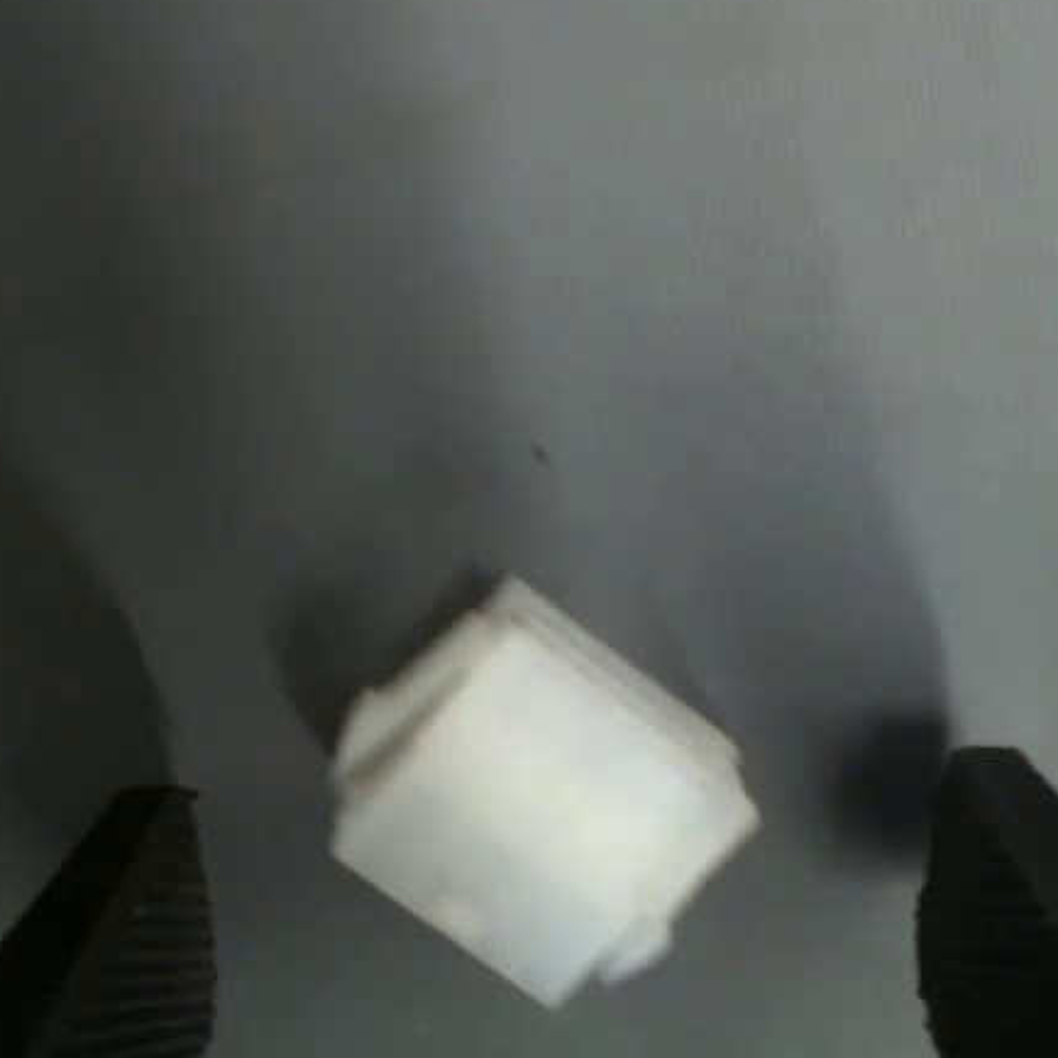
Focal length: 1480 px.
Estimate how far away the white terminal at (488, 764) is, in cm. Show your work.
Actual size: about 3.0 cm
Edges: (382, 685), (683, 910)
Apparent size = sqrt((683 - 382)^2 + (910 - 685)^2) = 376 px
Depth = focal length * actual size / apparent size = 1480 * 3.0 / 376 = 11.8 cm
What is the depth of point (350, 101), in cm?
11.2
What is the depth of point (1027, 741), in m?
0.127
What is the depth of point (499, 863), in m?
0.117
